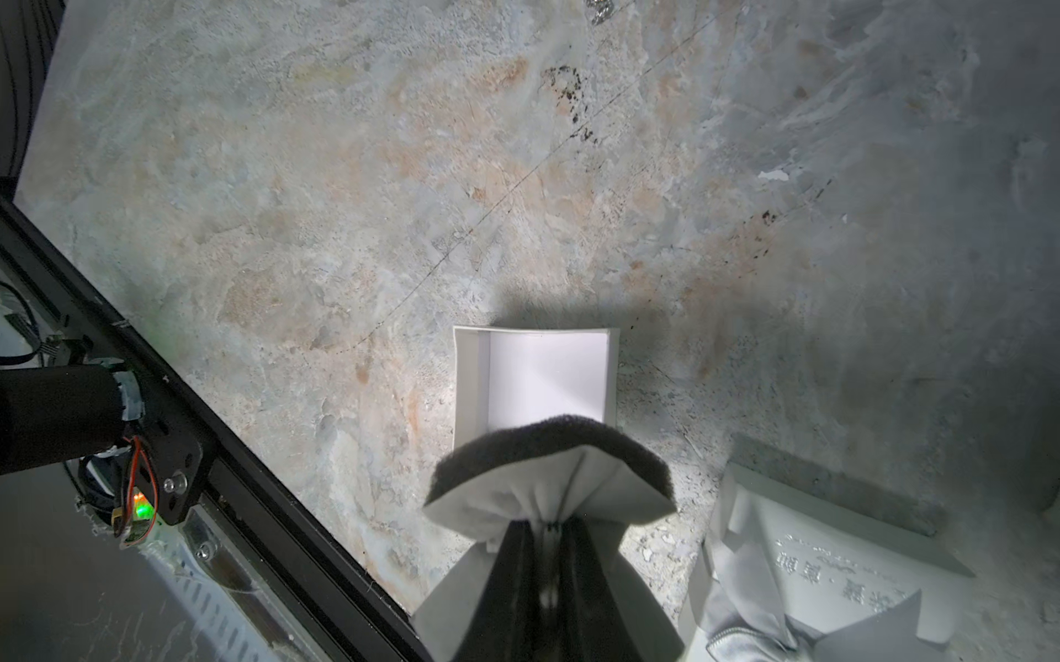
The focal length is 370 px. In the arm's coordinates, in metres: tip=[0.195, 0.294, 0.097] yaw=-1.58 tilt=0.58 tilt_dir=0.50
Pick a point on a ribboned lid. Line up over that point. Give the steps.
Ribboned lid: at (832, 567)
Spot straight below the gripper: (599, 445)
Offset right in the picture ≈ 0.086 m
Offset up in the picture ≈ -0.027 m
Picture right, in the arm's axes = (cos(yaw), sin(yaw)) = (cos(-1.58), sin(-1.58)) = (-0.009, -1.000)
Picture up, in the arm's axes = (-sin(yaw), cos(yaw)) = (1.000, -0.009)
Move = offset right * picture right + offset up * picture up = 0.086 * (-0.009, -1.000) + (-0.027) * (1.000, -0.009) = (-0.028, -0.086) m
Goal = tip + move = (0.195, 0.294) + (-0.028, -0.086) = (0.167, 0.208) m
Distance to move = sqrt((-0.028)^2 + (-0.086)^2) = 0.090 m
Lined up to begin with (within 0.02 m)? 0.090 >= 0.02, so no
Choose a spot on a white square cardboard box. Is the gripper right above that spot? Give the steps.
White square cardboard box: at (544, 377)
Spot straight below the gripper: (599, 445)
Offset right in the picture ≈ -0.028 m
Offset up in the picture ≈ 0.031 m
Picture right, in the arm's axes = (cos(yaw), sin(yaw)) = (cos(-1.58), sin(-1.58)) = (-0.009, -1.000)
Picture up, in the arm's axes = (-sin(yaw), cos(yaw)) = (1.000, -0.009)
Move = offset right * picture right + offset up * picture up = -0.028 * (-0.009, -1.000) + 0.031 * (1.000, -0.009) = (0.031, 0.028) m
Goal = tip + move = (0.195, 0.294) + (0.031, 0.028) = (0.226, 0.322) m
Distance to move = sqrt(0.031^2 + 0.028^2) = 0.042 m
Lined up (within 0.02 m)? 0.042 >= 0.02, so no
